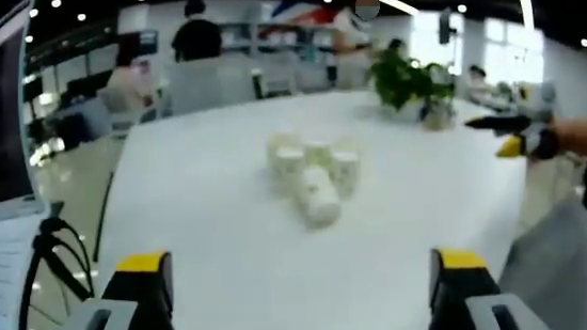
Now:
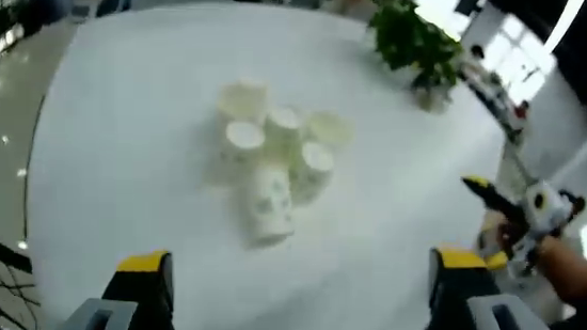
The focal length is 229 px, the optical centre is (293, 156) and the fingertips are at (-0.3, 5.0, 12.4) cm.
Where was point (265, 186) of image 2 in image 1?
[311, 177]
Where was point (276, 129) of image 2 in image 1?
[312, 150]
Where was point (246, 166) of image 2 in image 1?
[295, 173]
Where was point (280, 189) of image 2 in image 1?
[322, 177]
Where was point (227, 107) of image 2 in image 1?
[273, 144]
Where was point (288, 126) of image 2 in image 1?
[321, 145]
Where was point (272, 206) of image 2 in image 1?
[319, 187]
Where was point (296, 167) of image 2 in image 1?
[331, 167]
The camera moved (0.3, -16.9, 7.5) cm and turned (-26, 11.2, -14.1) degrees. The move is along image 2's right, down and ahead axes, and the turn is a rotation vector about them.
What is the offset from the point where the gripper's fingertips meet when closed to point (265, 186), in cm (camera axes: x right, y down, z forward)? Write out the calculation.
In image 1: (311, 177)
Lens distortion: small
With the camera's turn undone = (311, 177) rotated by (26, -11.2, 14.1) degrees = (273, 68)
Disparity in y = 68 - 186 = -118 px
Pixels from centre = 68 - 156 = -88 px
Depth = (focal length * move down - pixels from centre * move ahead) / disparity = (229 * (-16.9) - (-88) * 7.5) / (-118) = (-3870.1 - (-660)) / (-118) = -3210.1 / (-118) = 27.2 cm
Right of the camera = (x - centre x) * depth / focal length = (265 - 293) * 27.2 / 229 = -3.3 cm
Down from the camera = (y - centre y) * depth / focal length = (186 - 156) * 27.2 / 229 = 3.6 cm
Offset = (right, down, depth) - fingertips = (-3.3, 3.6, 27.2) - (-0.3, 5.0, 12.4) = (-3.0, -1.4, 14.8) cm
Would the fingertips close on that exact spot? no
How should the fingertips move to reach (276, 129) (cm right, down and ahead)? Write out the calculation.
In image 1: (312, 150)
Lens distortion: small
With the camera's turn undone = (312, 150) rotated by (26, -11.2, 14.1) degrees = (281, 37)
Disparity in y = 37 - 129 = -92 px
Pixels from centre = 37 - 156 = -119 px
Depth = (focal length * move down - pixels from centre * move ahead) / disparity = (229 * (-16.9) - (-119) * 7.5) / (-92) = (-3870.1 - (-892.5)) / (-92) = -2977.6 / (-92) = 32.4 cm
Right of the camera = (x - centre x) * depth / focal length = (276 - 293) * 32.4 / 229 = -2.4 cm
Down from the camera = (y - centre y) * depth / focal length = (129 - 156) * 32.4 / 229 = -3.8 cm
Offset = (right, down, depth) - fingertips = (-2.4, -3.8, 32.4) - (-0.3, 5.0, 12.4) = (-2.1, -8.8, 20.0) cm
Would the fingertips close on that exact spot? no
